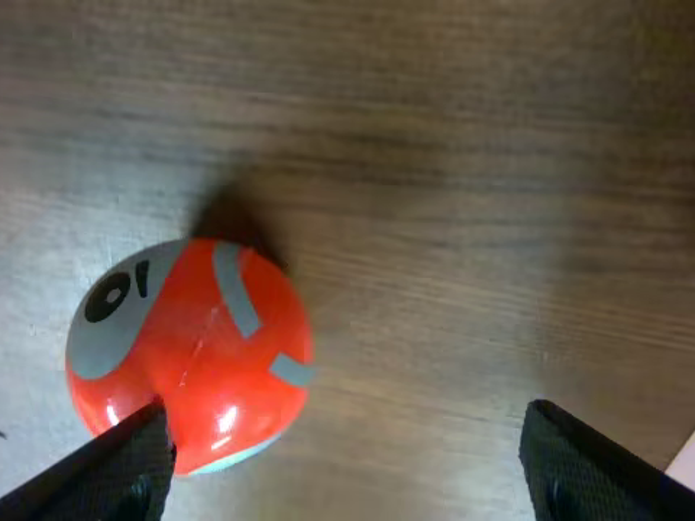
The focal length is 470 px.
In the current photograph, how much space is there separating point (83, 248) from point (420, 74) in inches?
4.56

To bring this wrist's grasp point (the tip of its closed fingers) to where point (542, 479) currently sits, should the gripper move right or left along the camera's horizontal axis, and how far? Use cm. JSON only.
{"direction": "right", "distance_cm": 3.6}

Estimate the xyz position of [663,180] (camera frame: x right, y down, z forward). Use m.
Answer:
(0.075, -0.019, 0.109)

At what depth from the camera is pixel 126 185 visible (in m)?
0.135

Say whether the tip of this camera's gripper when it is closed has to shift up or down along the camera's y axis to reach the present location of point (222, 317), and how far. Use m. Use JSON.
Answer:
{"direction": "up", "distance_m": 0.021}

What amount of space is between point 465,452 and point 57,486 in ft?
0.446

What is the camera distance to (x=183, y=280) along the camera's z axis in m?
0.109

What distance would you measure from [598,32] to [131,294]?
118mm

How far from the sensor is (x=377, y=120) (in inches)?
4.50

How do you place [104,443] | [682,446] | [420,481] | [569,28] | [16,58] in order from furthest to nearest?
[420,481], [682,446], [16,58], [569,28], [104,443]

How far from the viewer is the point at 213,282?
0.359 feet

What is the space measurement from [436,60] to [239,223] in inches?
2.69

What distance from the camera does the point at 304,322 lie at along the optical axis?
4.92 inches

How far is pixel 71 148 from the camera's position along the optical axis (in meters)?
0.133

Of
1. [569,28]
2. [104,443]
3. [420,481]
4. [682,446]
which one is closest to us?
[104,443]

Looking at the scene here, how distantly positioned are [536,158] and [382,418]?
10.1 centimetres

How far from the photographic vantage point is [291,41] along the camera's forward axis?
0.358 ft

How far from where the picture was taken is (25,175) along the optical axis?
14.0 cm

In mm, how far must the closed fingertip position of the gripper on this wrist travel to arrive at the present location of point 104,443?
44

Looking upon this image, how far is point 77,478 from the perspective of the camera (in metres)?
0.065

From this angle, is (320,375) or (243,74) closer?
(243,74)

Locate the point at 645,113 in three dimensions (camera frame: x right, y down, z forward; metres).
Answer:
(0.066, -0.033, 0.103)

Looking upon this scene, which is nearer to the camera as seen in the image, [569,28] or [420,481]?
[569,28]

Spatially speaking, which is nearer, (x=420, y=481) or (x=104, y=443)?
(x=104, y=443)

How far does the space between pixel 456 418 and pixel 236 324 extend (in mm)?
89

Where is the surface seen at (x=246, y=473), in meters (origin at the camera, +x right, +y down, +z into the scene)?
(-0.042, 0.088, 0.194)

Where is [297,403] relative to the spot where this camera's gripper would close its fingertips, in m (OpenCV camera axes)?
(-0.013, 0.003, 0.025)
